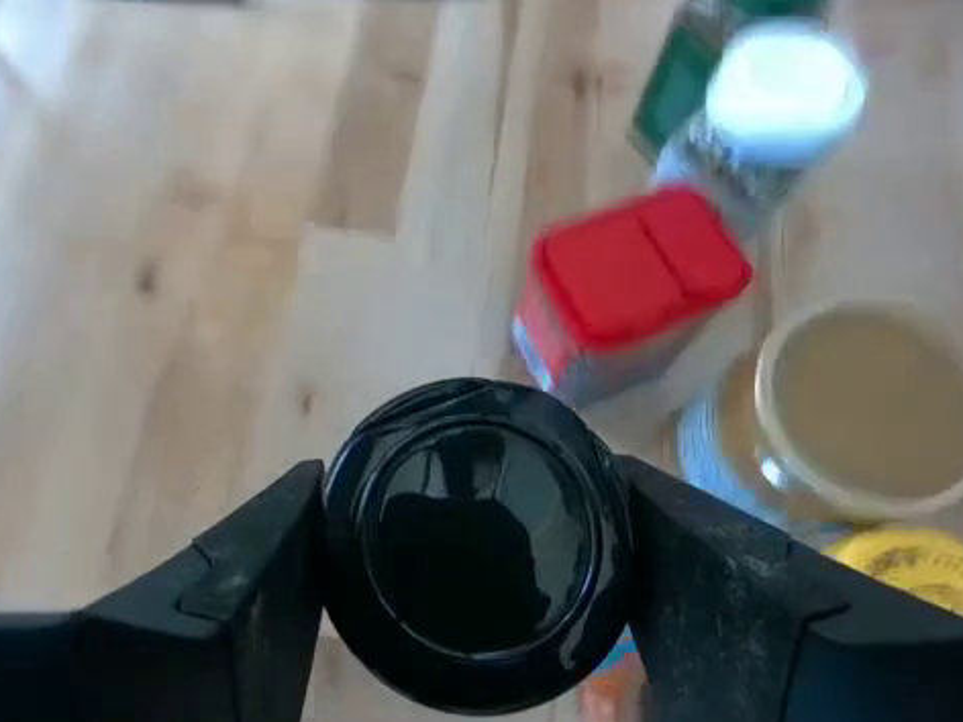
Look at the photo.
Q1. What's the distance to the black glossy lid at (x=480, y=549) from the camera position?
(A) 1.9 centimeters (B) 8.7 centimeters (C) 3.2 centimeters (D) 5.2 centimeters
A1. (B) 8.7 centimeters

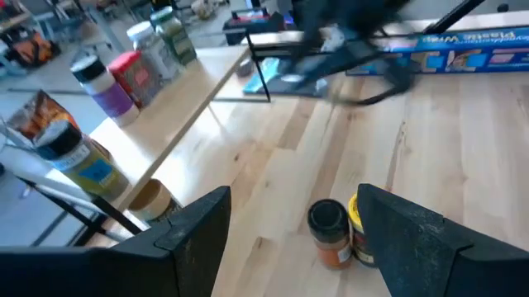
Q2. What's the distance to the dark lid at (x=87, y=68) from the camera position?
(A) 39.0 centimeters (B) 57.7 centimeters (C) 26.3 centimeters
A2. (A) 39.0 centimeters

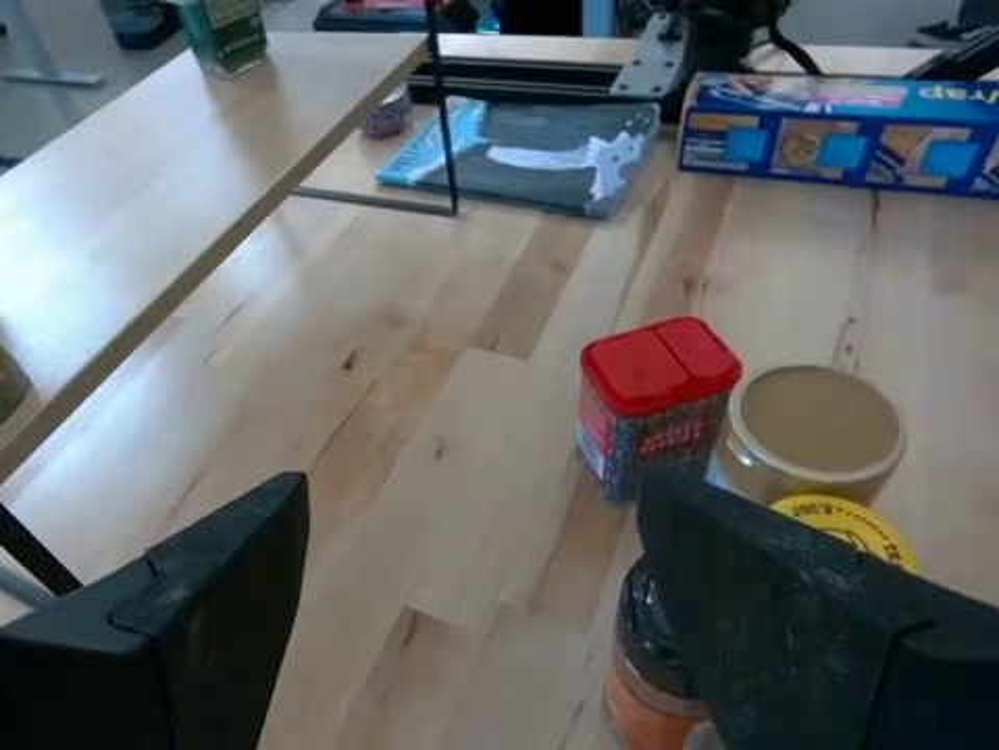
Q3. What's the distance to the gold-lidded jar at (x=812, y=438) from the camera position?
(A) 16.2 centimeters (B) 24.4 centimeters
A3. (B) 24.4 centimeters

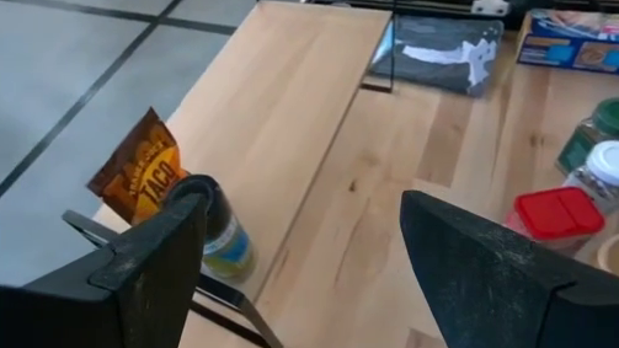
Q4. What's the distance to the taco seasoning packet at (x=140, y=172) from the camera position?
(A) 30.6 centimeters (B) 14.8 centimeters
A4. (A) 30.6 centimeters

